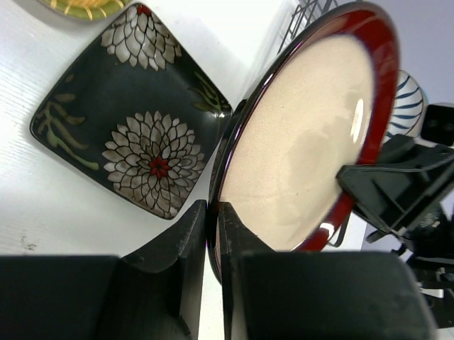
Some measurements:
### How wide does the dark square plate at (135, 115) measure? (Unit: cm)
The dark square plate at (135, 115): about 19.5 cm.

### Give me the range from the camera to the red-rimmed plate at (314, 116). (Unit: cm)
21.2 cm, roughly.

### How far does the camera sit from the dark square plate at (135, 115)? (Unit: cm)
Maybe 32.7 cm.

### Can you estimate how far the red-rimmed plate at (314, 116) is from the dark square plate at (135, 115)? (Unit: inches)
Estimated: 8.3 in.

